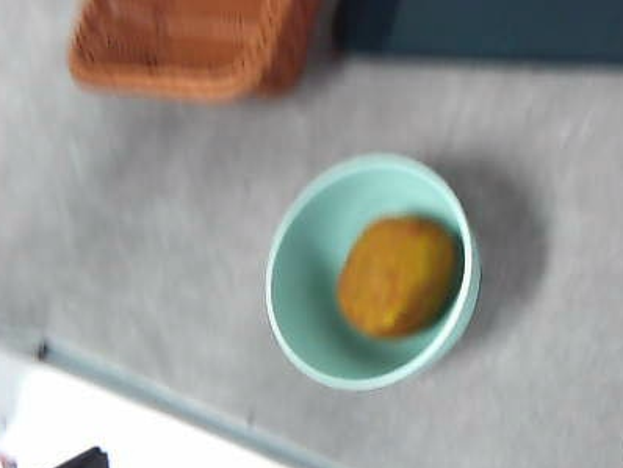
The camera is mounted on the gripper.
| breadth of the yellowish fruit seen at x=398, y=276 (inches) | 2 |
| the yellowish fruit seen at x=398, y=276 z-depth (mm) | 359 |
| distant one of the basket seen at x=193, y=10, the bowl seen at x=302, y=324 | basket |
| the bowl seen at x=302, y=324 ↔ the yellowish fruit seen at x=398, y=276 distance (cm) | 6 |
